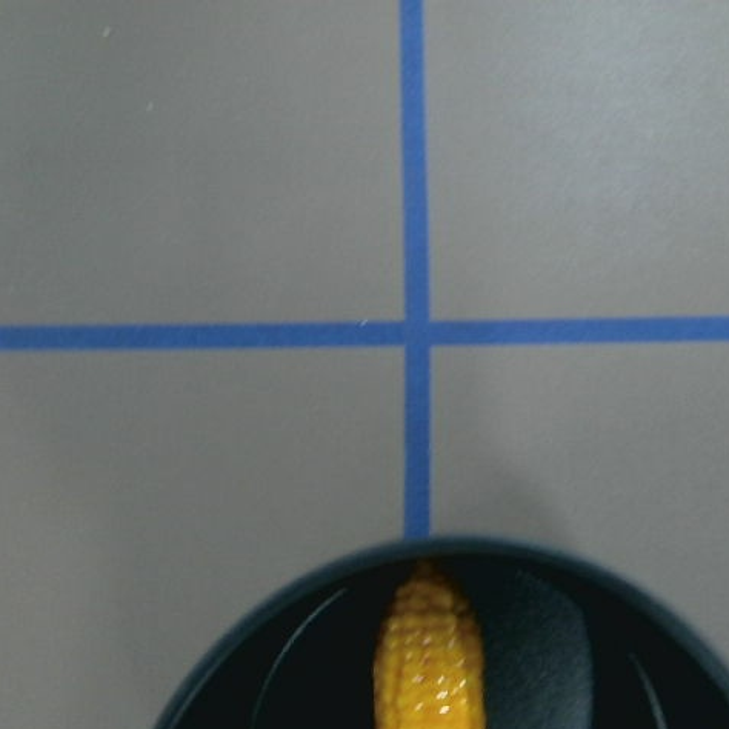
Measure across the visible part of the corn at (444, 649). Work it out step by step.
True span ≈ 3.5 cm
Edge pixels: (377, 649), (482, 649)
Span in the image = 482 - 377 = 105 px
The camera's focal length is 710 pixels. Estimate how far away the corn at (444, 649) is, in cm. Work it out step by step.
Distance from the camera = focal length × true span / span in the image = 710 × 3.5 / 105 = 23.7 cm
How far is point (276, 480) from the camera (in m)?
0.27
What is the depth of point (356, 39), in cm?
30.2
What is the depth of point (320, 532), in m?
0.27
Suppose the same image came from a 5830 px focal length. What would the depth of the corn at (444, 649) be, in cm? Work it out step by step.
Distance from the camera = focal length × true span / span in the image = 5830 × 3.5 / 105 = 194.3 cm
